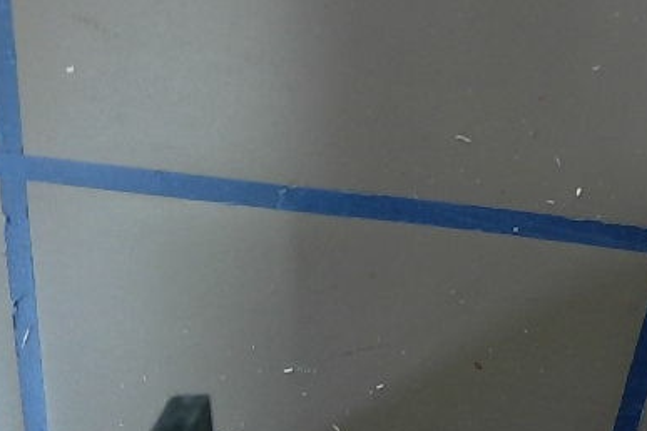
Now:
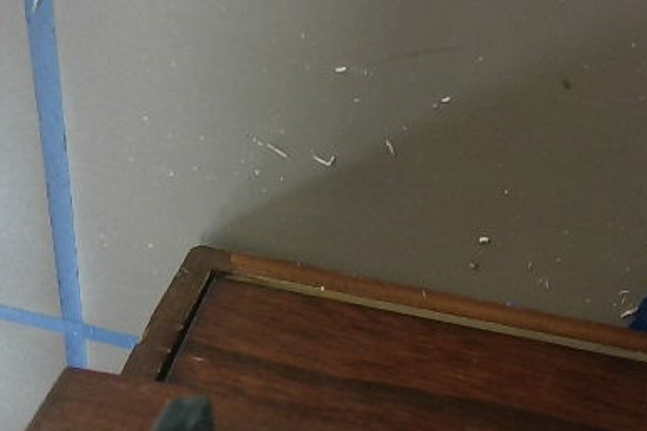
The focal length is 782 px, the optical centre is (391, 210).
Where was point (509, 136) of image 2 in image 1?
[437, 411]
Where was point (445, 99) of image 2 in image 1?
[379, 386]
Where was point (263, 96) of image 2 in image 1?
[223, 397]
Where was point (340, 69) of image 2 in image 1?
[287, 370]
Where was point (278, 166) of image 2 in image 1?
out of view
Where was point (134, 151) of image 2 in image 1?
out of view
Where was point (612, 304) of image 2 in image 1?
out of view
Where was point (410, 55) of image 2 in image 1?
[345, 355]
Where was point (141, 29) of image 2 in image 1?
[116, 353]
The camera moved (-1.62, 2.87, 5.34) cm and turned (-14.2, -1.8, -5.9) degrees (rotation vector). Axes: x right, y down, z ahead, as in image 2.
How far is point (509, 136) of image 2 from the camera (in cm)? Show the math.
Same point in image 1: (437, 411)
Lens distortion: small
Without the rotation = (437, 411) rotated by (14.2, 1.8, 5.9) degrees = (449, 218)
Parallax in y = 218 - 136 = 82 px
Pixels from centre = 218 - 210 = 8 px
Depth = (focal length * move down - pixels from centre * move ahead) / parallax = (782 * 2.87 - 8 * 5.34) / 82 = (2244.34 - 42.72) / 82 = 2201.62 / 82 = 26.8 cm
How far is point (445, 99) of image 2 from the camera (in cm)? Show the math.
Same point in image 1: (379, 386)
Lens distortion: small
Without the rotation = (379, 386) rotated by (14.2, 1.8, 5.9) degrees = (396, 189)
Parallax in y = 189 - 99 = 90 px
Pixels from centre = 189 - 210 = -21 px
Depth = (focal length * move down - pixels from centre * move ahead) / parallax = (782 * 2.87 - (-21) * 5.34) / 90 = (2244.34 - (-112.14)) / 90 = 2356.48 / 90 = 26.2 cm
